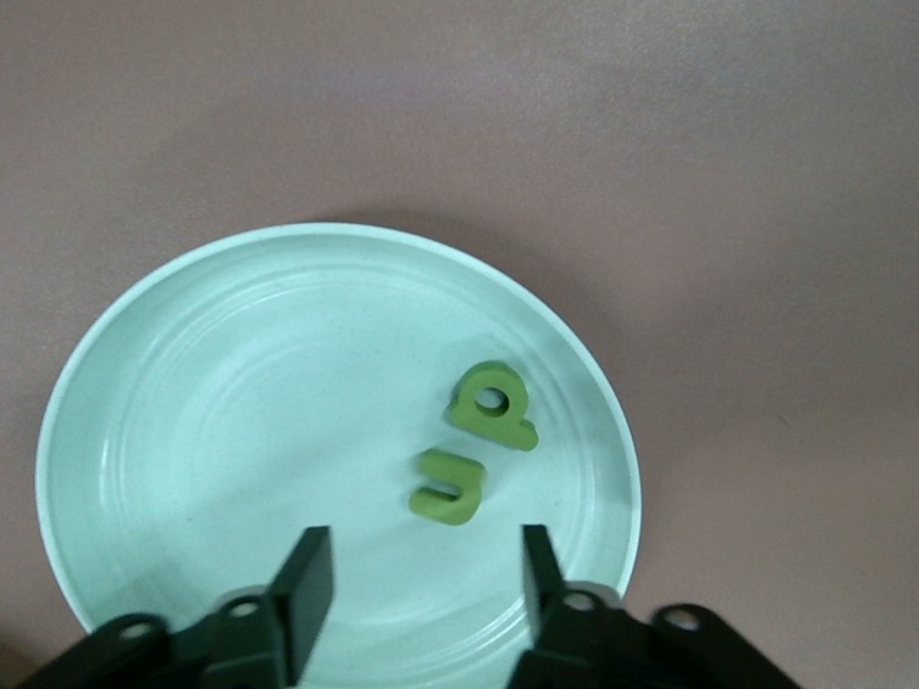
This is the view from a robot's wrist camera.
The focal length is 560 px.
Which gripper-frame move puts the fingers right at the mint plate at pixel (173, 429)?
The fingertips need to go 9.3 centimetres left, 2.5 centimetres up and 3.9 centimetres forward.
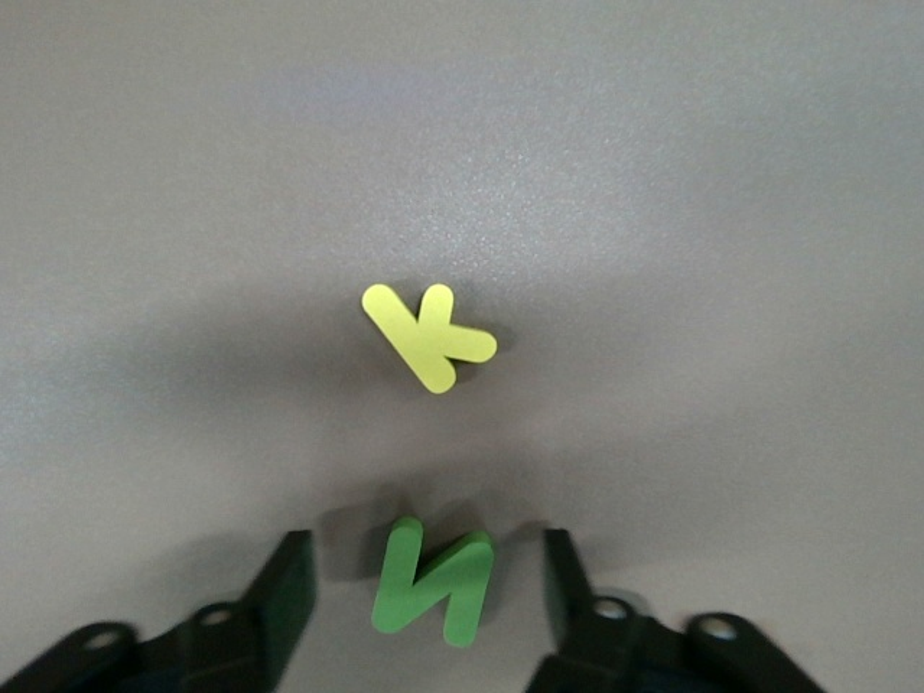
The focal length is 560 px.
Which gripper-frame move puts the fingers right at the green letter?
The fingertips need to go 0.2 centimetres right, 0.3 centimetres down and 1.1 centimetres back.
